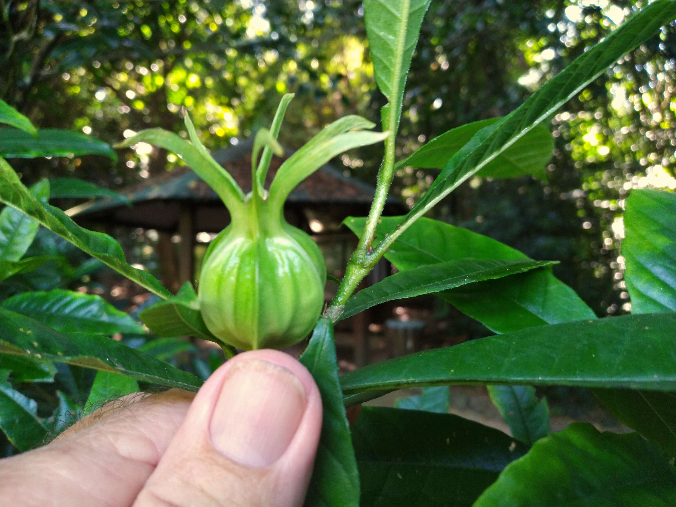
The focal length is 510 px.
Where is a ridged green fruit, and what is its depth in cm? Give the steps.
Pixel: (262, 282)
Opposite edges: (254, 347), (266, 203)
Size in pixels = √((266 - 254)² + (347 - 203)²) = 144 px
True size ≈ 2.0 cm
Distance = focal length × true size / size in pixels = 510 × 2.0 / 144 = 7.1 cm
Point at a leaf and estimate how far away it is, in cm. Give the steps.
Pixel: (484, 295)
Opposite edges: (346, 218), (595, 318)
Size in pixels = √((595 - 346)² + (318 - 218)²) = 268 px
True size ≈ 5.9 cm
Distance = focal length × true size / size in pixels = 510 × 5.9 / 268 = 11.2 cm
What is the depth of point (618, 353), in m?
0.071
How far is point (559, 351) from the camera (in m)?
0.073
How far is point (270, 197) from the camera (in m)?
0.071
